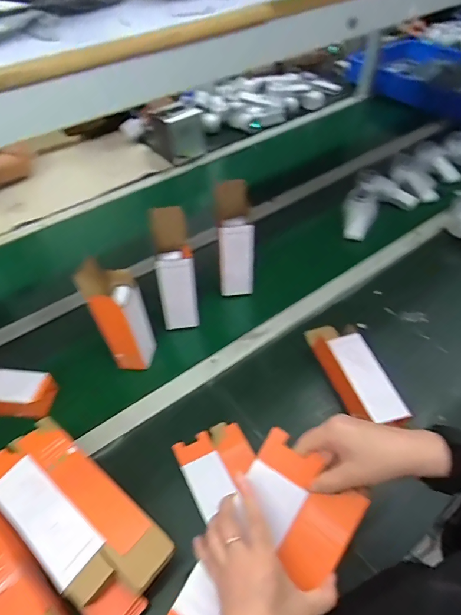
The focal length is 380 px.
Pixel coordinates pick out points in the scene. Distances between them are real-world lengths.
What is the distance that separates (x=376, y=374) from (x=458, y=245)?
1.711 feet

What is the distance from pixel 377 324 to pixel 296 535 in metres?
0.536

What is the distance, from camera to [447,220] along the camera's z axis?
104.4 centimetres

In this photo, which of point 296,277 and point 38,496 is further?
point 296,277

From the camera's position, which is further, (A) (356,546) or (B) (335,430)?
(A) (356,546)

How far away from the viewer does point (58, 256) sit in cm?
173.5

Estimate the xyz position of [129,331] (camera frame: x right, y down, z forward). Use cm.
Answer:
(-18.0, 4.2, 67.5)

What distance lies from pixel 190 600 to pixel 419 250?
898 mm

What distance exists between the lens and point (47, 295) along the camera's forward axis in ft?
5.716

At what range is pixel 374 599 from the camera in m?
0.374

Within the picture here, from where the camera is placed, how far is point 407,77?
65.62 inches

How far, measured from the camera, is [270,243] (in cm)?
108.5

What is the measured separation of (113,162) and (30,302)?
77.8 cm

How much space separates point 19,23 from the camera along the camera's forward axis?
418mm

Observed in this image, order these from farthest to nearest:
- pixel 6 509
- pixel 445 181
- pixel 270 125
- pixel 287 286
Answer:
pixel 270 125, pixel 445 181, pixel 287 286, pixel 6 509

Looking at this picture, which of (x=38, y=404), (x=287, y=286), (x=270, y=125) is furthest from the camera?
(x=270, y=125)

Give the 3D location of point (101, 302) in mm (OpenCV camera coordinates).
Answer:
(-213, -8, 627)

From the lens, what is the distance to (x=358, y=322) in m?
0.832

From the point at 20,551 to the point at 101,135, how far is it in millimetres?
1350

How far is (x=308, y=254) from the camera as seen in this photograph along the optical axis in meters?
1.071

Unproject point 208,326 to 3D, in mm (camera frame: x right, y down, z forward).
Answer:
(-51, 46, 904)

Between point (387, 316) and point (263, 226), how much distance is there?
1.386ft

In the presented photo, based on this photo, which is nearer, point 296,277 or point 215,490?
point 215,490
